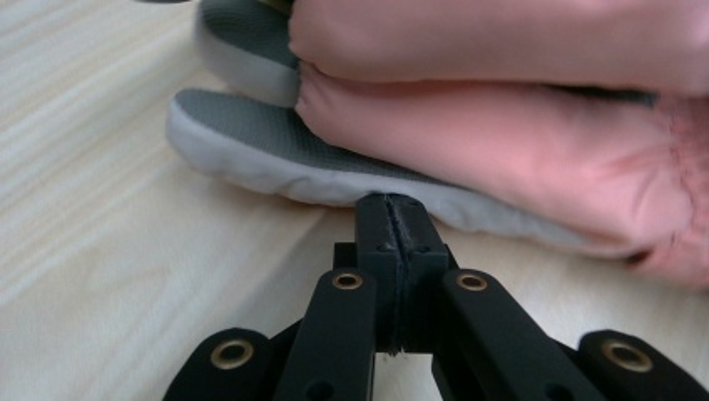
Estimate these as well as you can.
Depth reading at the spot at 649,164? Report lengths in centimetres.
Answer: 10.4
For this image, determine the depth of the spot at 127,351. Report lengths in centimetres.
Answer: 10.3
7 cm — is the spot at 654,184 closer than that to the camera?
Answer: no
Work out which of the spot at 634,141 and the spot at 124,164 is closer to the camera.
Answer: spot at 634,141
Tell me the distance from the viewpoint to the spot at 651,248. Report lengths in centimetres.
Answer: 10.1
